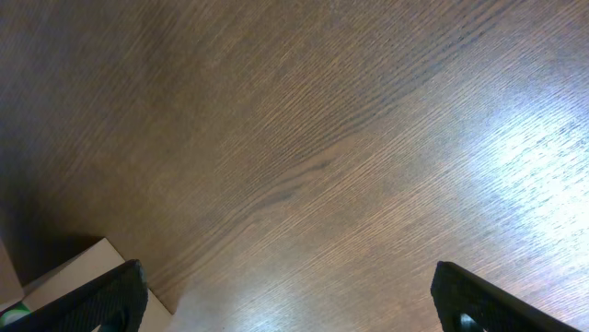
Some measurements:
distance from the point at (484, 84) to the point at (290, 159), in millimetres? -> 174 millimetres
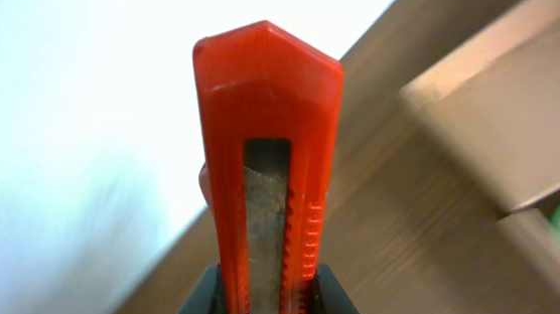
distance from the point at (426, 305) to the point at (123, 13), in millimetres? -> 404 millimetres
